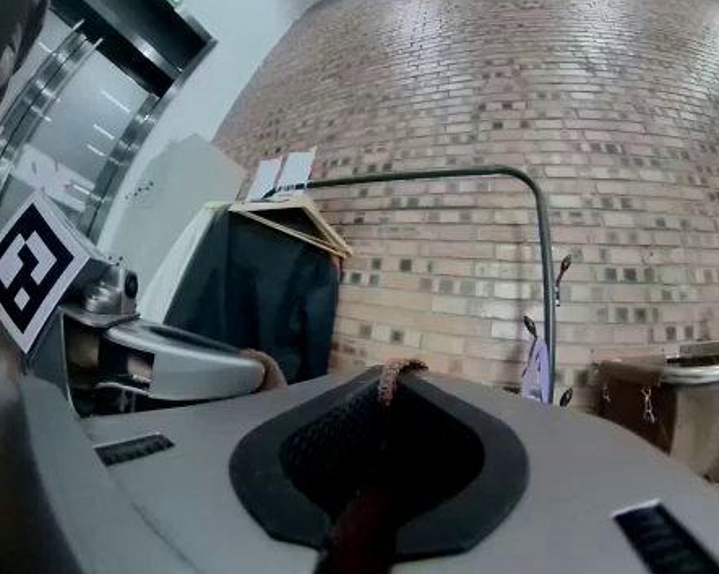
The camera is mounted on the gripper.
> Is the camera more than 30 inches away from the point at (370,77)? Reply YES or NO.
YES
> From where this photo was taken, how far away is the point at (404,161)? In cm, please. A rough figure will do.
92 centimetres from the camera.
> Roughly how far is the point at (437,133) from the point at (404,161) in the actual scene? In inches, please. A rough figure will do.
Best guess: 8 inches.
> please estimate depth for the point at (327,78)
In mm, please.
I'd estimate 1344 millimetres.
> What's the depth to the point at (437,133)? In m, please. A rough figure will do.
Approximately 0.87 metres.
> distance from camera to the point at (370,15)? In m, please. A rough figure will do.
Looks like 1.40 metres.
